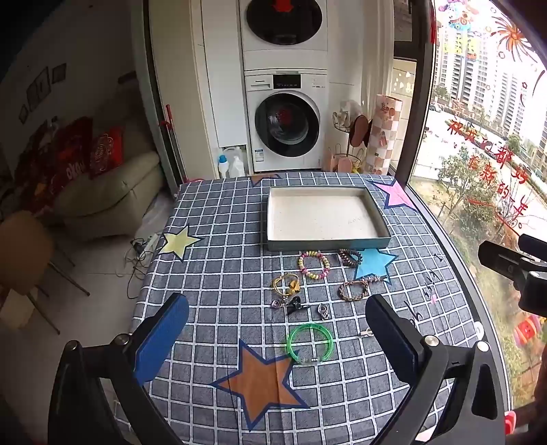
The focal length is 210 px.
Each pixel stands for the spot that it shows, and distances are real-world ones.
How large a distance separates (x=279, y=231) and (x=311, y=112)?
109.7cm

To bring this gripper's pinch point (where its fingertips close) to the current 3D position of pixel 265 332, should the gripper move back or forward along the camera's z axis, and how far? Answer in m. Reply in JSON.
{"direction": "forward", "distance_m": 0.214}

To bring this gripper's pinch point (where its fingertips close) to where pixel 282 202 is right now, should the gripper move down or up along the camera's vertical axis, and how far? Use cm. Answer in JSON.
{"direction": "up", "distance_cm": 12.3}

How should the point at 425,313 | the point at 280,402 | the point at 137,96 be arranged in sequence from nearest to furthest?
the point at 280,402 < the point at 425,313 < the point at 137,96

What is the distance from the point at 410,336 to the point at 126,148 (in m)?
1.837

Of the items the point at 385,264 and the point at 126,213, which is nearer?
the point at 385,264

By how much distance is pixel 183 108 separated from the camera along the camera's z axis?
1027 mm

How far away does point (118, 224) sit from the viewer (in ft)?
3.559

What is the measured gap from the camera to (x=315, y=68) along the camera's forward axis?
112.8cm

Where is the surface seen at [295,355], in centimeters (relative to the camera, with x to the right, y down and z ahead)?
(3.3, 19.9, 30.4)

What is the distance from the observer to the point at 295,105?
1237 mm

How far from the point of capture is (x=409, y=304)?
355mm

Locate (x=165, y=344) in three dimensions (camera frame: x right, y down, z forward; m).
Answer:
(-0.052, 0.052, 0.080)

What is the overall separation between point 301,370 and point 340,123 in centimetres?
154.8

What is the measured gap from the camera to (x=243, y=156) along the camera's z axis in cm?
164.9

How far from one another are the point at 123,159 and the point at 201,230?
1.357m

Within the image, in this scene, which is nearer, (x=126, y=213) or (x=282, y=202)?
(x=282, y=202)

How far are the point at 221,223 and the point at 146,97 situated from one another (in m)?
1.134

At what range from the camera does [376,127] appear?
1054mm

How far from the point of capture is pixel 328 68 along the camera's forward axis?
1156 millimetres

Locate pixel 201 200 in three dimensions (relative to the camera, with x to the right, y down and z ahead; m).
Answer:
(-0.233, -0.105, 0.625)

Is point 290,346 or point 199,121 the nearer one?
point 290,346

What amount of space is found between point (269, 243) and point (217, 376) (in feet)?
0.944

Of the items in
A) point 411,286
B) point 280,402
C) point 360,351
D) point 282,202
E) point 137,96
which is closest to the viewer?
point 280,402

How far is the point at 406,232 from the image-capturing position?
492 millimetres

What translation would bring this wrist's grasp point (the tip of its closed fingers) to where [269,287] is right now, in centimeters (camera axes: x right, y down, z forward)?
(-1.3, 7.0, 27.9)

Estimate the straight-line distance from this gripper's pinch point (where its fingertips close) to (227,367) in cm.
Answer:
26.6
